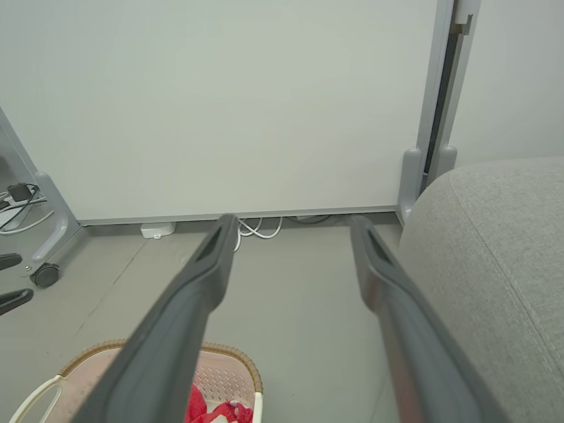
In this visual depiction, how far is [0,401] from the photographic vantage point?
0.533 m

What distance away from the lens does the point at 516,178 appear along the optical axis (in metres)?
0.313

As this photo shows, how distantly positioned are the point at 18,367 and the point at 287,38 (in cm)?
85.5

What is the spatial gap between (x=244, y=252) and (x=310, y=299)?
0.777 feet

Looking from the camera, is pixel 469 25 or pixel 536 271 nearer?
pixel 536 271

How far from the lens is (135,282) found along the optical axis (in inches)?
29.23

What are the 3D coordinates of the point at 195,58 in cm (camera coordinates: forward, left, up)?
(57.4, 17.3, 30.6)

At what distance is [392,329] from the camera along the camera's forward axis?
6.6 centimetres

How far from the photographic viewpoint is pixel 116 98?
0.637 metres

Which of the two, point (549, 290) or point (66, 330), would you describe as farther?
point (66, 330)

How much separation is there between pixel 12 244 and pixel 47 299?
387mm

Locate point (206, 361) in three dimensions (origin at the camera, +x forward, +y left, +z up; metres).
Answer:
(0.422, 0.110, -0.219)

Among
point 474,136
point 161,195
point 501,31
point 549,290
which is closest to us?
point 549,290

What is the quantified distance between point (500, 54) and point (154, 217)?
905 mm

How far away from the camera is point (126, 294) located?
2.353 ft

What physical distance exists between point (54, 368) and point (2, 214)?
0.810 m

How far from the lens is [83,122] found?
67.8 cm

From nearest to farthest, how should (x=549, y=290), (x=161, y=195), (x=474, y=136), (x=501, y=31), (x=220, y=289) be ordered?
(x=220, y=289), (x=549, y=290), (x=501, y=31), (x=474, y=136), (x=161, y=195)

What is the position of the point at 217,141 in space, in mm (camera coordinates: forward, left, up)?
(679, 152, 163)

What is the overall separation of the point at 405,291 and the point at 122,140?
2.536ft

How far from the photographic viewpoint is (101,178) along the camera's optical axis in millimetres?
767

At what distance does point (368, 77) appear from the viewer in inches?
22.31
